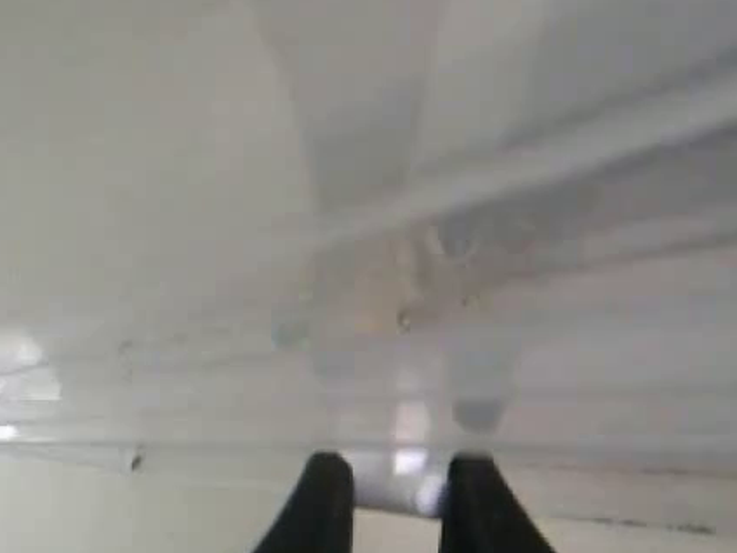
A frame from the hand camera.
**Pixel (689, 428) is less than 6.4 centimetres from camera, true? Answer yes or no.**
No

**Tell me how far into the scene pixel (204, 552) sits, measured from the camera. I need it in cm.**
About 23.5 centimetres

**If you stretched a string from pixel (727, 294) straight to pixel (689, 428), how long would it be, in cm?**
About 2.1 centimetres

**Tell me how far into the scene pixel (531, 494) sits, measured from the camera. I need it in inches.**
About 5.9 inches

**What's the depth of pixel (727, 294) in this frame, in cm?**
About 12.3 centimetres

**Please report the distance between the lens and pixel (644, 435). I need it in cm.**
About 13.3 centimetres

